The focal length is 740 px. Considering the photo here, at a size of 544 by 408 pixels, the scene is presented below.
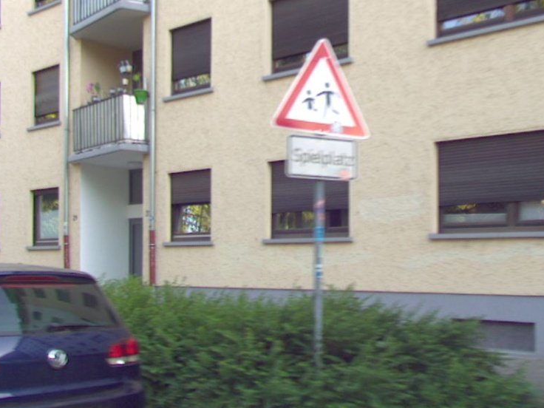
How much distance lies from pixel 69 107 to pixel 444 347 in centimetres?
1252

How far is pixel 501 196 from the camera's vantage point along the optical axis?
9.84 m

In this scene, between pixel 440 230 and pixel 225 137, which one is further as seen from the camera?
pixel 225 137

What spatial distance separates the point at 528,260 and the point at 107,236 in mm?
10076

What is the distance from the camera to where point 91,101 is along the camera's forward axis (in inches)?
640

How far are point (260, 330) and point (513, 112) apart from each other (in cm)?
533

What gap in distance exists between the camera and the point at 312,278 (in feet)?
38.7

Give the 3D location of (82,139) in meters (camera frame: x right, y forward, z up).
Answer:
(-4.00, 15.88, 1.31)

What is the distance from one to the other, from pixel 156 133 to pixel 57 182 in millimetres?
3527

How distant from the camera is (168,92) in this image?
570 inches

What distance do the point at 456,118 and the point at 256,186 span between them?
3.85 metres

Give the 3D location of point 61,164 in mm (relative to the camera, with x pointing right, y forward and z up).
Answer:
(-4679, 16744, 849)

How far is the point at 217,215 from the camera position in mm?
13289

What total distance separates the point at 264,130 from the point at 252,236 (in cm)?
178

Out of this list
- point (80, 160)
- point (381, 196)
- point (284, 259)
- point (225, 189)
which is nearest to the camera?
point (381, 196)

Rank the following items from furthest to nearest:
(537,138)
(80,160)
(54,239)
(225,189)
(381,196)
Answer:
(54,239), (80,160), (225,189), (381,196), (537,138)

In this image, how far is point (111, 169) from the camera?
1686 centimetres

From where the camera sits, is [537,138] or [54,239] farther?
[54,239]

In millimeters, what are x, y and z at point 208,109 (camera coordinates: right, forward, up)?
(-1136, 13617, 1669)

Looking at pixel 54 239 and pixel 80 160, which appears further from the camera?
pixel 54 239

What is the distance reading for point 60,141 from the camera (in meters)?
16.8

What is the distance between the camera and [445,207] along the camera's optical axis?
10491 millimetres

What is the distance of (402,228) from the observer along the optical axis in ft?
35.4
